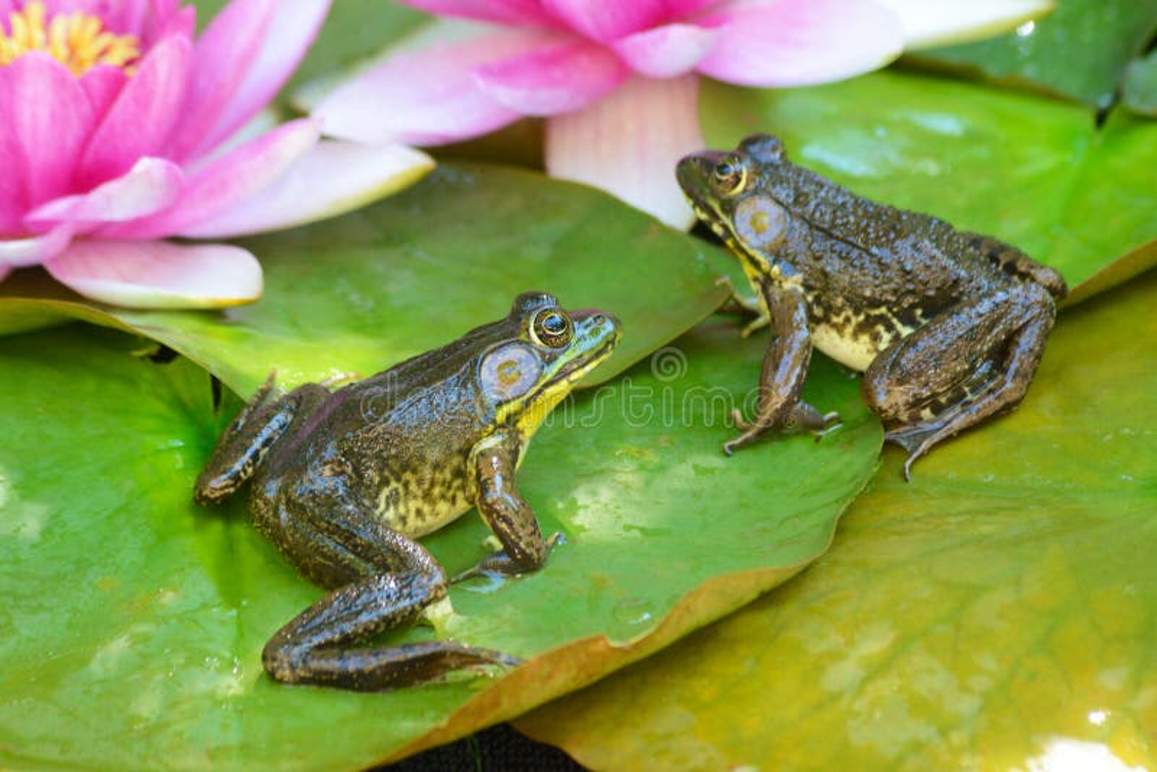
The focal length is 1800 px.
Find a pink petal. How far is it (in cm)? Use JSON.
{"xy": [320, 187], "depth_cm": 33.8}
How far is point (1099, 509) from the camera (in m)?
0.282
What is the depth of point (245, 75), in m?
0.335
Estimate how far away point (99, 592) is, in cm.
28.0
